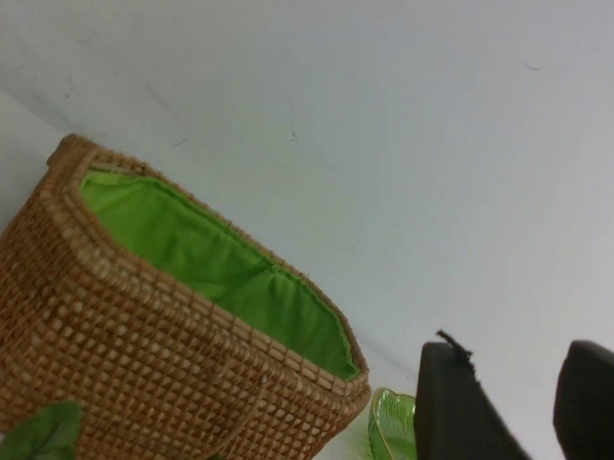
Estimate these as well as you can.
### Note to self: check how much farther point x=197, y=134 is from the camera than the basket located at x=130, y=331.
42.9cm.

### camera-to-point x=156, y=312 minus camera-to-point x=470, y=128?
-43.4cm.

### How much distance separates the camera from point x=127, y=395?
33.2cm.

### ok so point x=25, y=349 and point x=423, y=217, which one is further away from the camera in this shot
Point x=423, y=217.

